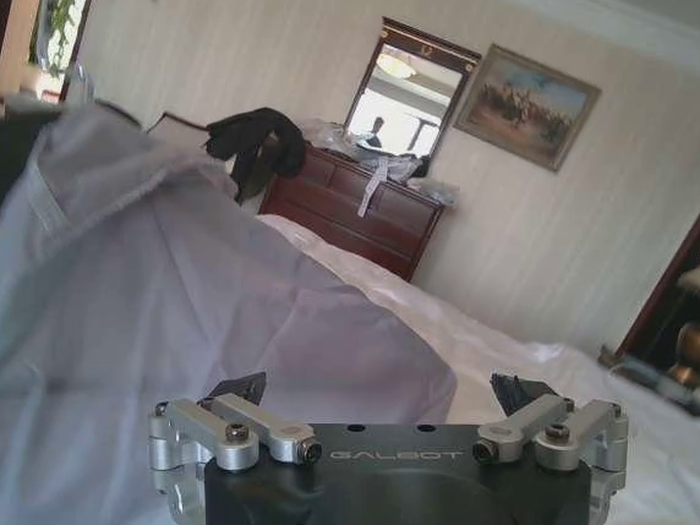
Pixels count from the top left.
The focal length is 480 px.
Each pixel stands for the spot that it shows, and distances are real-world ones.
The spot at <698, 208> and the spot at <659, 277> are 0.5 metres apart.
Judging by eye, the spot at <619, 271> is 3.4 metres from the camera.
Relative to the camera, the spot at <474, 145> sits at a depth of 3.5 metres.
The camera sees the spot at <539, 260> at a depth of 3.5 metres.
